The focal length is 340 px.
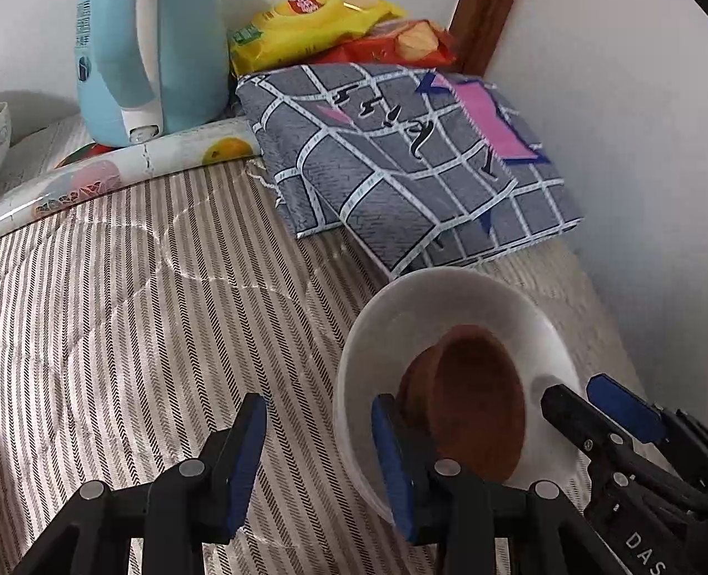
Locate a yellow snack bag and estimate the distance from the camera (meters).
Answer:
[307, 22], 0.258 meters

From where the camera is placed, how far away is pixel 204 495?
0.064 meters

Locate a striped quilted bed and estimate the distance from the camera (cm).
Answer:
(113, 331), 15.8 cm

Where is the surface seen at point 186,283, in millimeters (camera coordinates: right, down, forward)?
(-99, -4, 186)

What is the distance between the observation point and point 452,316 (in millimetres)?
161

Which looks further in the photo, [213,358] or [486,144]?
[486,144]

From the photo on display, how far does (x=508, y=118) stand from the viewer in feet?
0.929

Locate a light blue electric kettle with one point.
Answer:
(146, 35)

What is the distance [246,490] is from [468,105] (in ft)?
1.030

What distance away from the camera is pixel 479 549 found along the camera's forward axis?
4.8 centimetres

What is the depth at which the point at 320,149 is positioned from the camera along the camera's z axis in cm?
18.3

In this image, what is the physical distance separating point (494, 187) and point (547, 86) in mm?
277

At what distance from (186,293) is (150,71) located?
0.562ft

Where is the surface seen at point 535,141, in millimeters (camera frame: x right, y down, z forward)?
(187, -151, 291)

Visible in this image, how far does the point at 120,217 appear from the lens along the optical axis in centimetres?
20.0

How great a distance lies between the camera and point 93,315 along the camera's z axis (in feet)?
0.522

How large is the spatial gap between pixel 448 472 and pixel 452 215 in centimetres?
15.6

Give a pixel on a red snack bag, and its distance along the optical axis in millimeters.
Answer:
(396, 43), 259 millimeters

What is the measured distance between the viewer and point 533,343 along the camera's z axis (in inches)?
6.16

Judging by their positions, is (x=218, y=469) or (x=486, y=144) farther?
(x=486, y=144)

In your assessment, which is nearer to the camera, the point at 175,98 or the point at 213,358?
the point at 213,358

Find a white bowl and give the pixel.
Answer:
(441,308)

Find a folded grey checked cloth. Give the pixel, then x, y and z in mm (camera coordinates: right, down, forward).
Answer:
[408,164], at (39, -85, 224)
